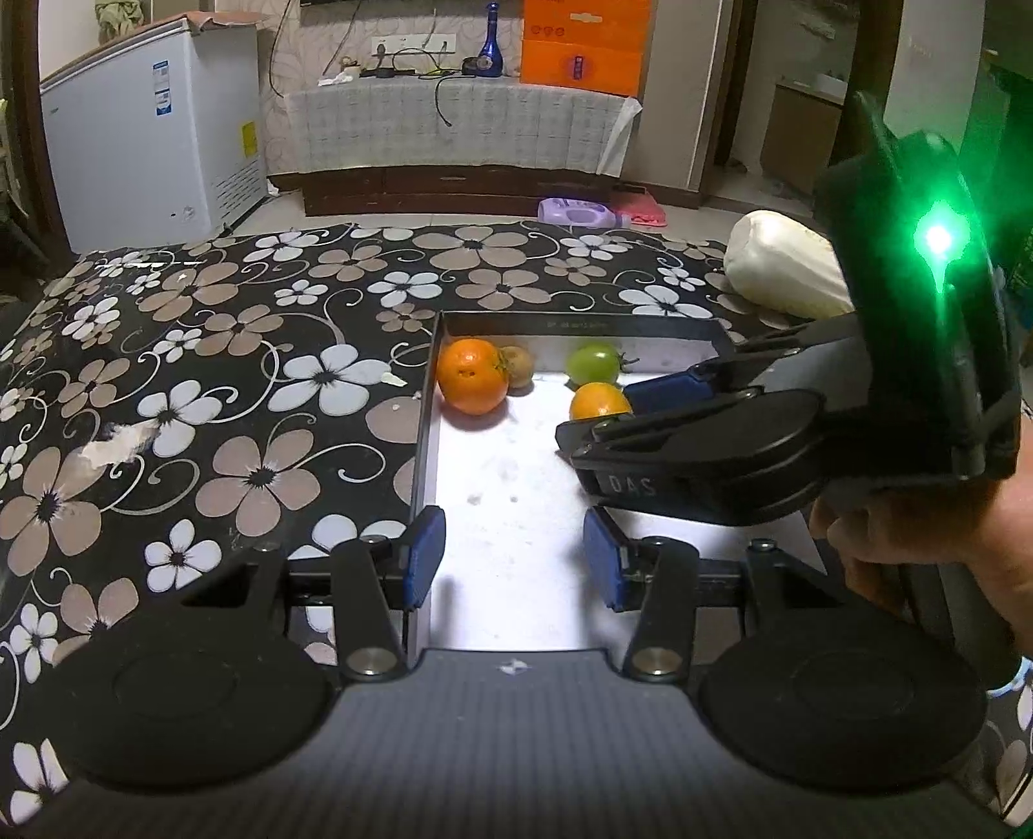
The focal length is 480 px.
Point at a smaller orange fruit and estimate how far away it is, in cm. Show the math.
Location: (597, 397)
Edge pixels: (571, 403), (624, 395)
Apparent size = sqrt((624 - 571)^2 + (403 - 395)^2) = 54 px
Physical size: about 2.7 cm
Depth = focal length * physical size / apparent size = 480 * 2.7 / 54 = 24.0 cm
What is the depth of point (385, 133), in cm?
143.4
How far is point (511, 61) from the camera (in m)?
1.526
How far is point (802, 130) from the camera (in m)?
2.354
